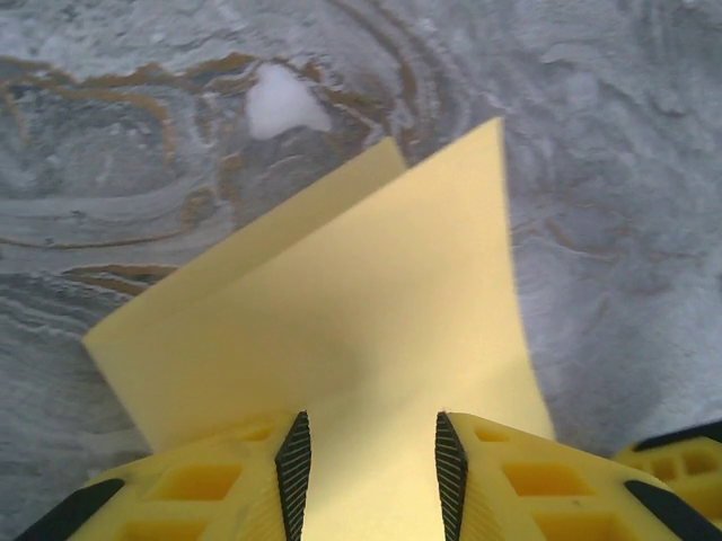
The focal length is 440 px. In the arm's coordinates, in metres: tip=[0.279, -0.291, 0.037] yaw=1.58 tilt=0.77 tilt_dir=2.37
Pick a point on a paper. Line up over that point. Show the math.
Paper: pixel (339, 327)
Spot straight below the gripper: (323, 415)
Offset right in the picture ≈ 0.003 m
Offset up in the picture ≈ 0.022 m
Picture right, in the arm's axes = (cos(yaw), sin(yaw)) = (cos(1.58), sin(1.58)) = (-0.009, 1.000)
Picture up, in the arm's axes = (-sin(yaw), cos(yaw)) = (-1.000, -0.009)
Move = offset right * picture right + offset up * picture up = 0.003 * (-0.009, 1.000) + 0.022 * (-1.000, -0.009) = (-0.022, 0.003) m
New position = tip + move = (0.279, -0.291) + (-0.022, 0.003) = (0.257, -0.288) m
Length of the move = sqrt((-0.022)^2 + 0.003^2) = 0.022 m
Already lined up (within 0.02 m)? 0.022 >= 0.02, so no
